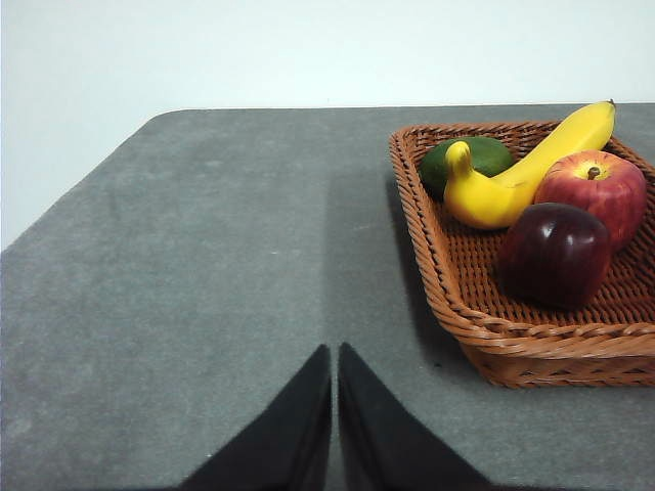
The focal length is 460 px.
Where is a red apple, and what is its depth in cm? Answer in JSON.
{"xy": [554, 258], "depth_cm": 26.6}
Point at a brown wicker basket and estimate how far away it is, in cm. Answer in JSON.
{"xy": [519, 343], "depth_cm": 20.7}
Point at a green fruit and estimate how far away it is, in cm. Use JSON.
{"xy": [492, 158], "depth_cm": 39.5}
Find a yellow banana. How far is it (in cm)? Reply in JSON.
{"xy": [487, 204], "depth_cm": 33.7}
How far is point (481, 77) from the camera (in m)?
0.690
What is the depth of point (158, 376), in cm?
27.0
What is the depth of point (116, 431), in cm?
24.1
